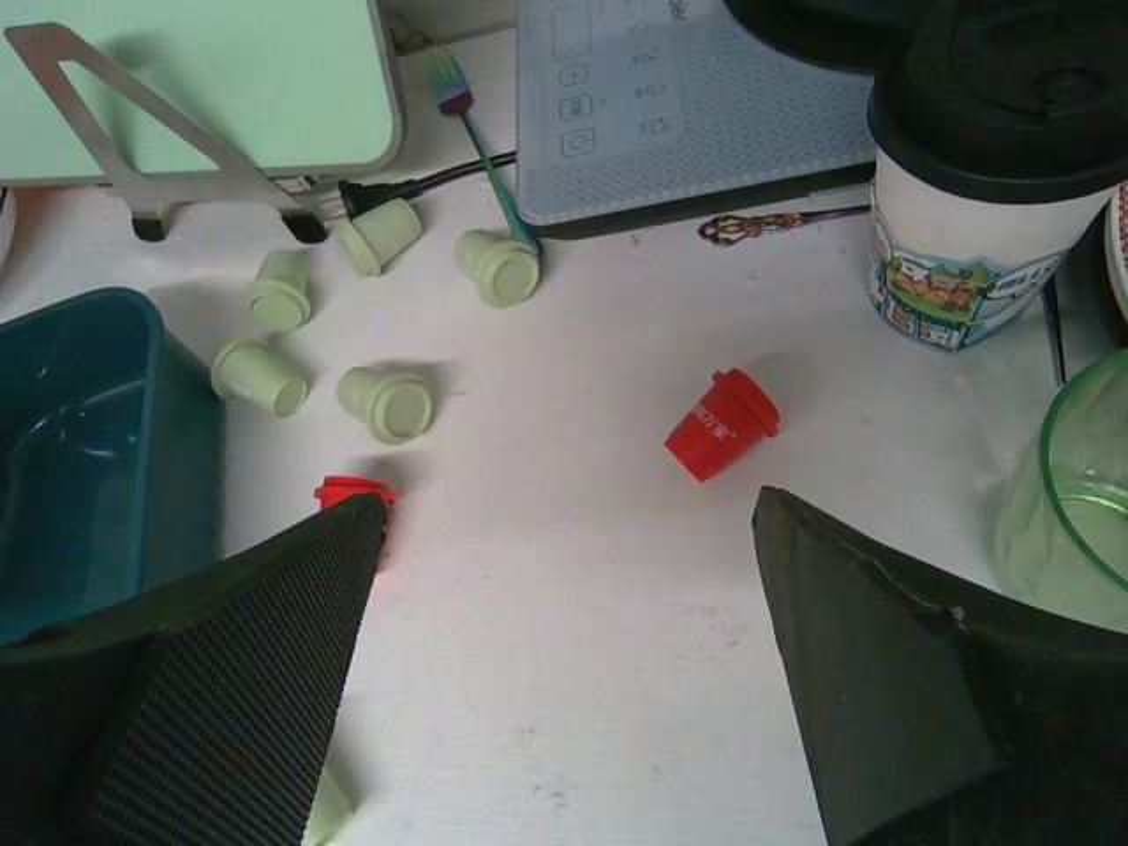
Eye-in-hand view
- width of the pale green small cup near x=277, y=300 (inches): 1.3
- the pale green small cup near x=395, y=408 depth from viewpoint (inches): 13.0
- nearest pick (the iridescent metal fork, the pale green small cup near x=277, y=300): pale green small cup
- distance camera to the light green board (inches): 14.0
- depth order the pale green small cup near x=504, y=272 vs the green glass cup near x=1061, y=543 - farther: pale green small cup
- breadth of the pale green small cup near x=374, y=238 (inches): 1.1
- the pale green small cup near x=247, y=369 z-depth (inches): 14.0
